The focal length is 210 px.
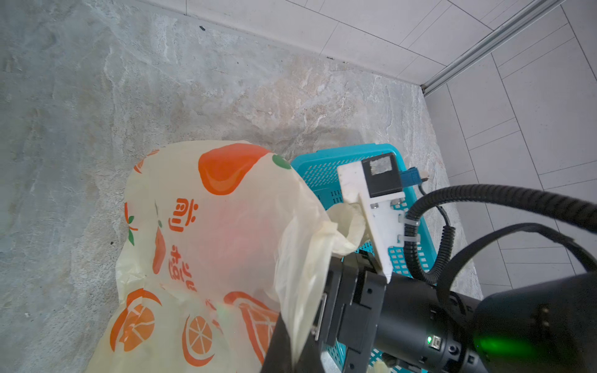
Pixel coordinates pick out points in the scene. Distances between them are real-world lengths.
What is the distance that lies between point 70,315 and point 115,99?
273 mm

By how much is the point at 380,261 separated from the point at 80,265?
0.341 meters

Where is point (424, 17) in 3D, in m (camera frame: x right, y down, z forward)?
(0.316, -0.391, 0.495)

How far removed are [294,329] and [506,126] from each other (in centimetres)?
80.1

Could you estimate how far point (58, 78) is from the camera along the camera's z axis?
28.7cm

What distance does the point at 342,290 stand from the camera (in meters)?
0.134

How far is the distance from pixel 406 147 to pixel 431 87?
0.903 feet

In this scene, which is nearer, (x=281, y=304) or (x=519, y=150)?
(x=281, y=304)

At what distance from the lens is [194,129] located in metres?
0.349

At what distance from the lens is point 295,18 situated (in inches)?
17.91

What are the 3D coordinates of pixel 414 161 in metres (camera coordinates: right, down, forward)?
(0.354, -0.084, 0.602)

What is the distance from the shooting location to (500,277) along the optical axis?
600 mm

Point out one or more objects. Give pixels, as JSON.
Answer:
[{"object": "teal perforated basket", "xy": [323, 174]}]

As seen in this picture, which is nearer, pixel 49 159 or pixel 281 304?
pixel 281 304

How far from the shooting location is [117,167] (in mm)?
293

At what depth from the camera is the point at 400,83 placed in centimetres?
66.7

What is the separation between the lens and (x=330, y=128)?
18.98 inches

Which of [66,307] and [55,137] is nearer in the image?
[66,307]
